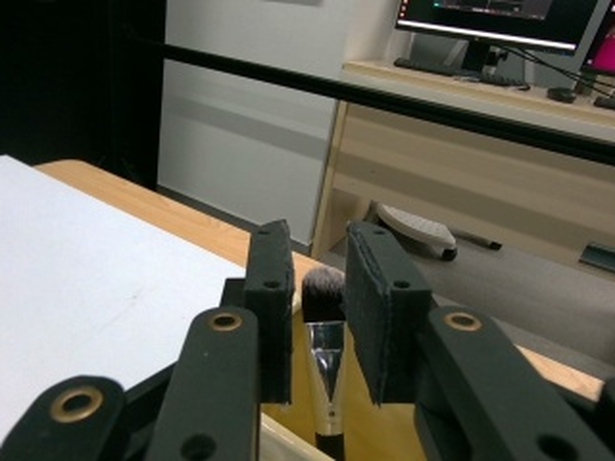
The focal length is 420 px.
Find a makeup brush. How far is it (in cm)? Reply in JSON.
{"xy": [323, 281], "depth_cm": 17.8}
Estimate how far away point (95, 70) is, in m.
1.39
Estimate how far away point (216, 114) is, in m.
1.63
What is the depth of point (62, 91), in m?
1.33
